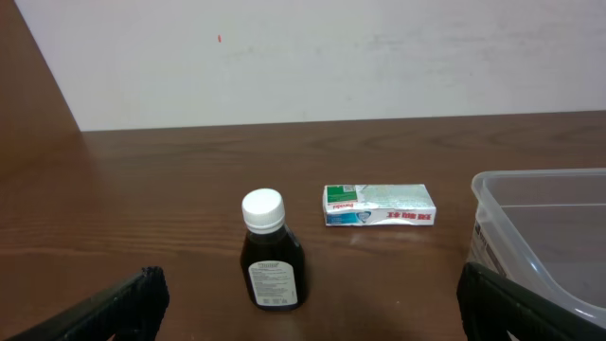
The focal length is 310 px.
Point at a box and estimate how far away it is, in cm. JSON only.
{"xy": [358, 205], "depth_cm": 33.6}
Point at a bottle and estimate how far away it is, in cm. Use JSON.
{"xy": [272, 257], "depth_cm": 23.3}
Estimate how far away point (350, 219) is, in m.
0.341
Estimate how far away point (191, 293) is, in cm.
29.2
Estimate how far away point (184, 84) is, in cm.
58.5
